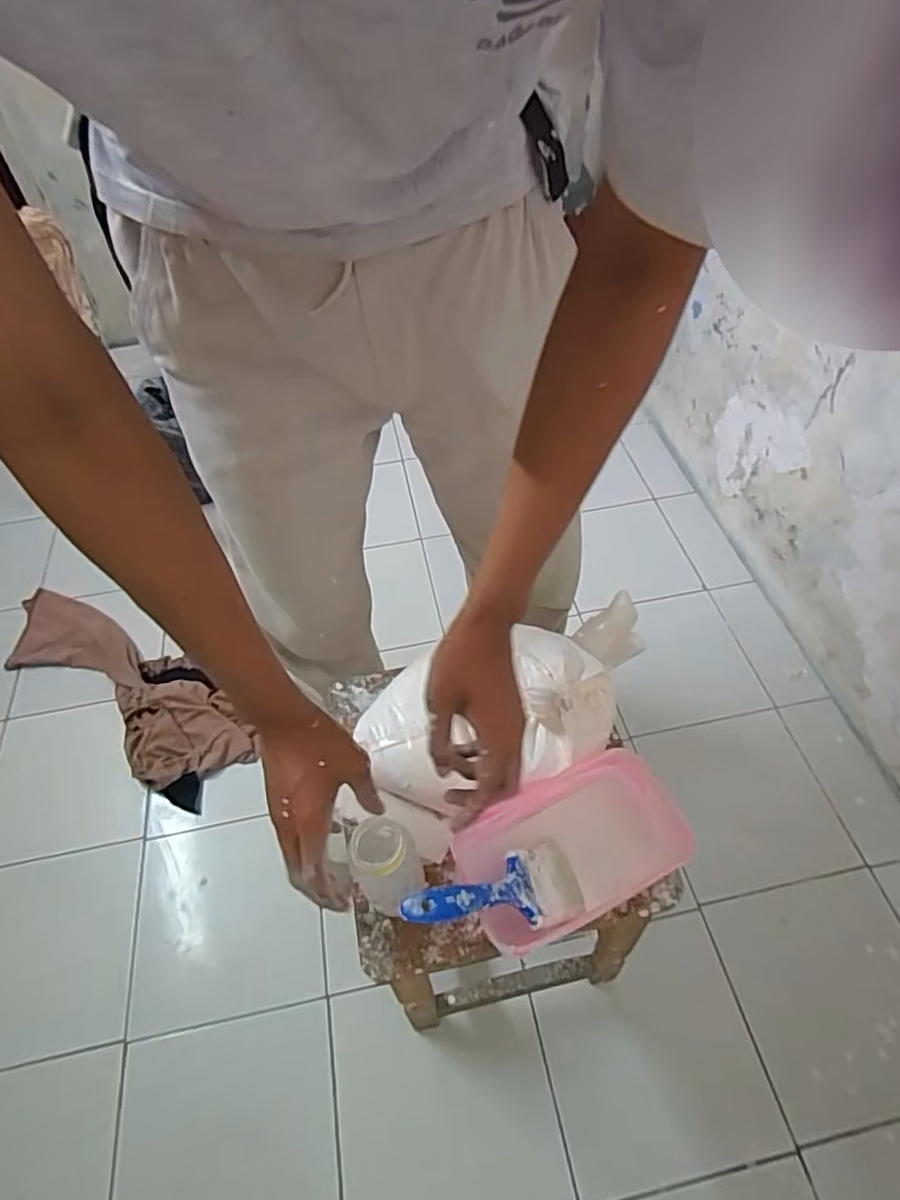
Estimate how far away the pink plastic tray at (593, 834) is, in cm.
54.7
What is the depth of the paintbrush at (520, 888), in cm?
49.6
